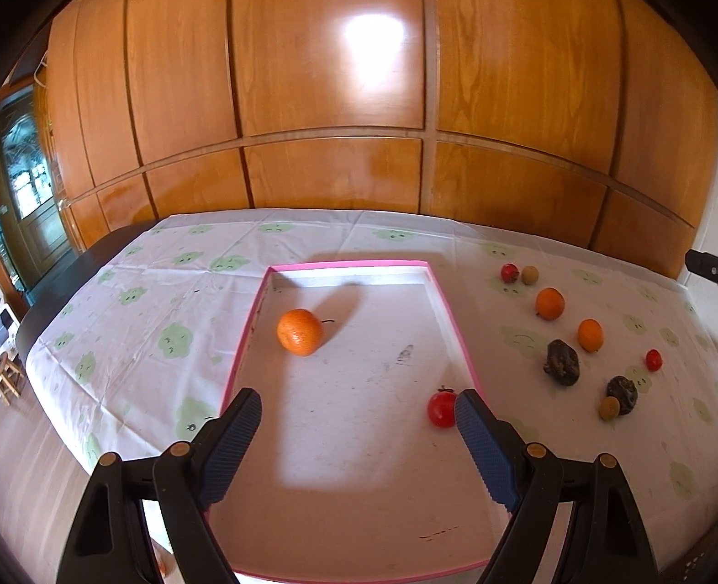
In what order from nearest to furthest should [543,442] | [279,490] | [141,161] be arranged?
1. [279,490]
2. [543,442]
3. [141,161]

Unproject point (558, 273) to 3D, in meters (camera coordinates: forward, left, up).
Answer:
(0.364, -0.317, 0.035)

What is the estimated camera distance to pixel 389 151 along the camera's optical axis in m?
0.464

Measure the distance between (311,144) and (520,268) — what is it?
1.408 feet

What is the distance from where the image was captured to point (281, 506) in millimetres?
141

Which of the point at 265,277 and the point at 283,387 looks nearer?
the point at 283,387

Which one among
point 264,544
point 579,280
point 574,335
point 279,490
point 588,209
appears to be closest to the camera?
point 264,544

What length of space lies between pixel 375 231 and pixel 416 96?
256 mm

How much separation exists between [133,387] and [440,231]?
48.6 centimetres

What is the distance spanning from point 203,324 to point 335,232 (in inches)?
9.84

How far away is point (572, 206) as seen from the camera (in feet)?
1.372

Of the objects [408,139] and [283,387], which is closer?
[283,387]

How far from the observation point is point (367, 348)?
0.253m

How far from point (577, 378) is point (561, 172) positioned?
0.401 m

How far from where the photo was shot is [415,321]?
280mm

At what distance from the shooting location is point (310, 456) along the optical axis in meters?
0.172

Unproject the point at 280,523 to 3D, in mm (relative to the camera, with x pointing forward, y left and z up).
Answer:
(131, 51, -149)

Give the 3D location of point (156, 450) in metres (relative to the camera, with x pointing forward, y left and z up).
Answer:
(0.162, 0.172, -0.130)

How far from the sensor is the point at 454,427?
0.188 m

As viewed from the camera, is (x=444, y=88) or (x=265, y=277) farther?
(x=444, y=88)

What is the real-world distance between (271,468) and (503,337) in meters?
0.253

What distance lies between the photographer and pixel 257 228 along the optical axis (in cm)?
47.7

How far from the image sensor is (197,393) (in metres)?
0.214
